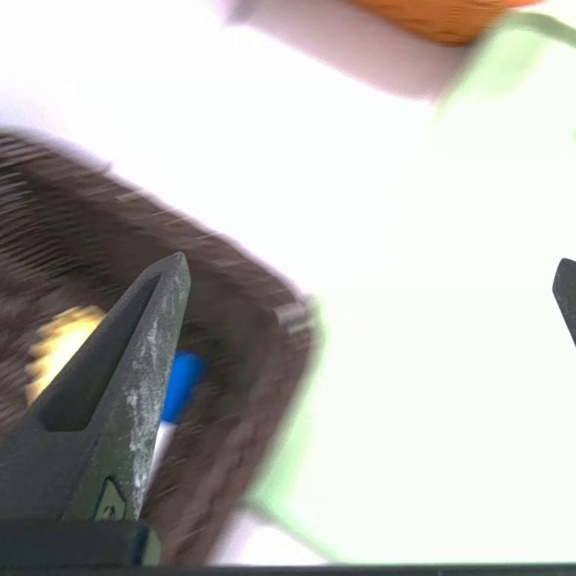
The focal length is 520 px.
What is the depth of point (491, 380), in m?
0.303
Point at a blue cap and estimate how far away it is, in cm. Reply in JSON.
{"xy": [182, 389], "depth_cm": 28.8}
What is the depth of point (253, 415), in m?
0.202
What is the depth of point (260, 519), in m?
0.285
